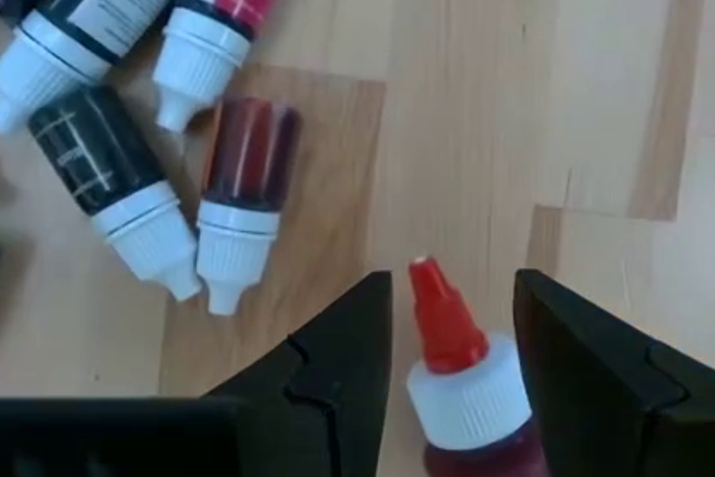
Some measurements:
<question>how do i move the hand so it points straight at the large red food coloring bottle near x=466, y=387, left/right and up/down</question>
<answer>Right by 2 millimeters and down by 22 millimeters</answer>
